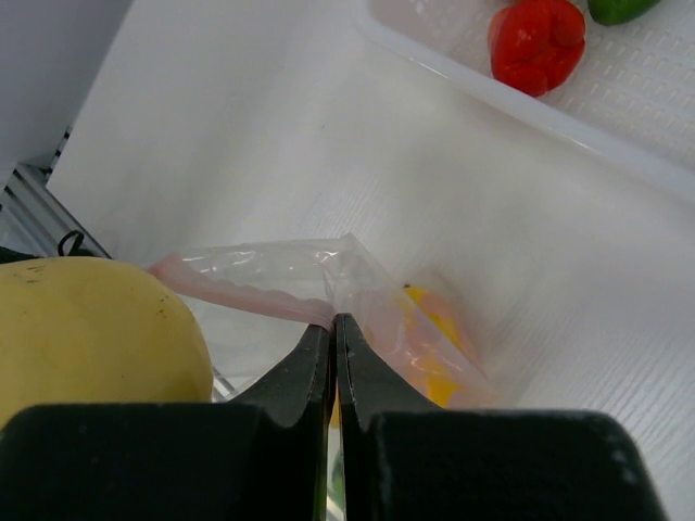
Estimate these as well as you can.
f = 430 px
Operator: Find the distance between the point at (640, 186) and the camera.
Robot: 0.303 meters
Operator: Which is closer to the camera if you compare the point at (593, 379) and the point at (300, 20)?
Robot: the point at (593, 379)
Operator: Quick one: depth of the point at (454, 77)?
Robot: 0.261 meters
